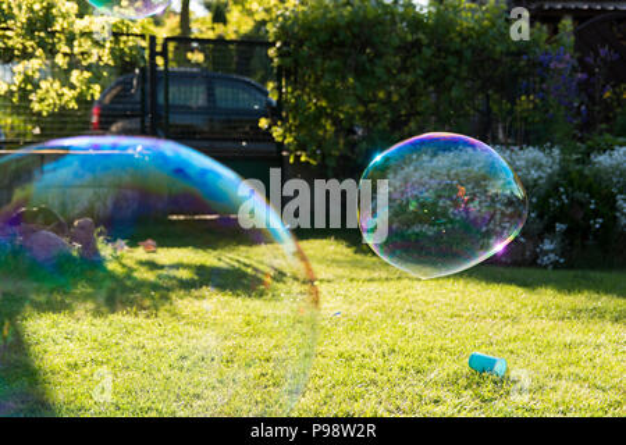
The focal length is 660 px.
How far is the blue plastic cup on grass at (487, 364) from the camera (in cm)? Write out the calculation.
Edge pixels: (468, 360), (507, 369)
True size ~ 20.6 cm
Size in pixels = sqrt((507 - 468)**2 + (369 - 360)**2) = 40 px
Depth = focal length * true size / size in pixels = 660 * 20.6 / 40 = 339.9 cm
